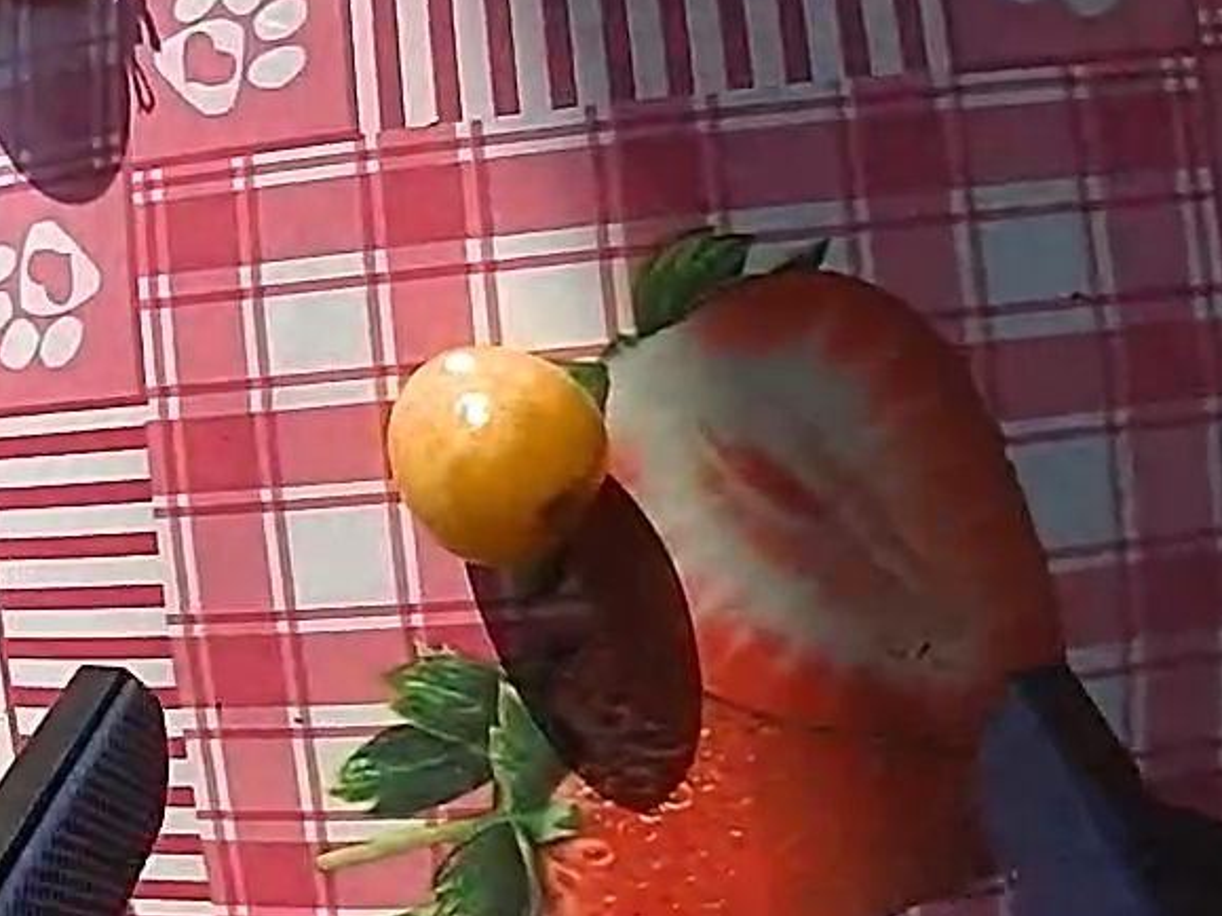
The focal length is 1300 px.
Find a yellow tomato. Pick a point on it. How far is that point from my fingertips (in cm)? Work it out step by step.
Where the fingertips would meet: at (581, 703), depth ≈ 12.9 cm
Yellow tomato: at (497, 446), depth ≈ 12.2 cm
Ahead = object depth − fingertip depth = 12.2 − 12.9 = -0.7 cm
Right of the fingertips ≈ -0.8 cm
Down from the fingertips ≈ -2.7 cm
Distance = √(ahead² + right² + down²) = √((-0.7)² + (-0.8)² + (-2.7)²) = 2.9 cm
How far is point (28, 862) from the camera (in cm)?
8.5
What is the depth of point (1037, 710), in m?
0.103
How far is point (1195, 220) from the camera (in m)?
0.131
